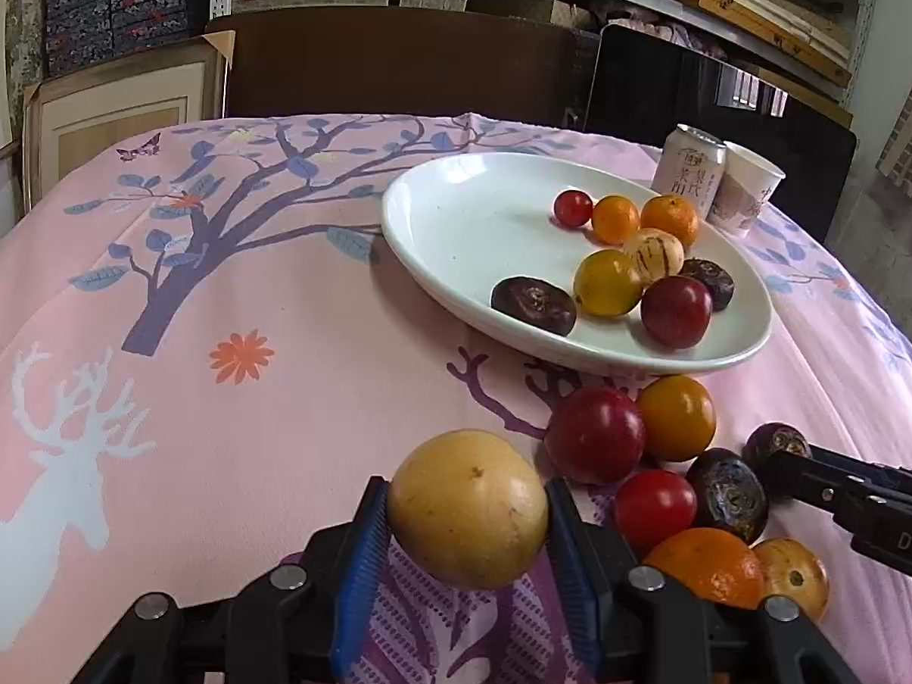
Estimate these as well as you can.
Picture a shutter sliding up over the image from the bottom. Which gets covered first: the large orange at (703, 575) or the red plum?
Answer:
the large orange
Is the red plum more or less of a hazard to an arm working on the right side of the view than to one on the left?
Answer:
more
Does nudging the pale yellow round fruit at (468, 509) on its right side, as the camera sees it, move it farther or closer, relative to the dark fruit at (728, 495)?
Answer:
farther
